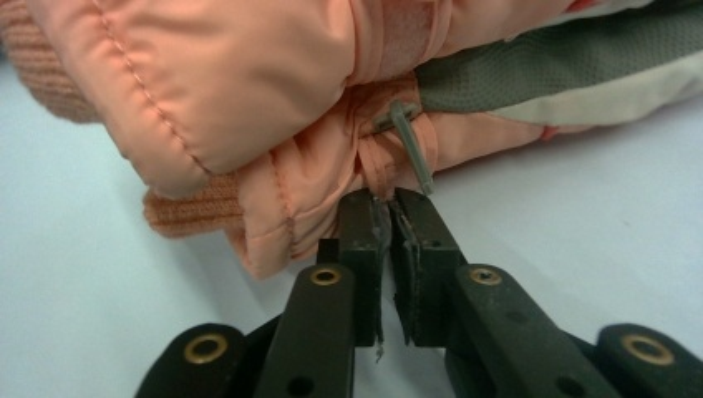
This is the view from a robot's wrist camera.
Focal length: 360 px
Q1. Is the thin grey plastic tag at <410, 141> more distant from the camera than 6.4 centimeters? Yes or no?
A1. yes

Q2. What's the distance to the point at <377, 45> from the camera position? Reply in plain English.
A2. Relative to the camera, the point at <377, 45> sits at a depth of 7.4 centimeters.

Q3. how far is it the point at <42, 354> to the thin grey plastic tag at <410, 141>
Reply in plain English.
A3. Between the point at <42, 354> and the thin grey plastic tag at <410, 141>, the distance is 14.7 centimeters.

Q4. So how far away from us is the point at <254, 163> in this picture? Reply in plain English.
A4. The distance between the lens and the point at <254, 163> is 7.8 centimeters.

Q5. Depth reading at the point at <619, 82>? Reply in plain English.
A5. Relative to the camera, the point at <619, 82> sits at a depth of 9.8 centimeters.

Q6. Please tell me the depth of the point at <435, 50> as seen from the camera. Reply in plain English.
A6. Measured from the camera, the point at <435, 50> is 8.3 centimeters away.

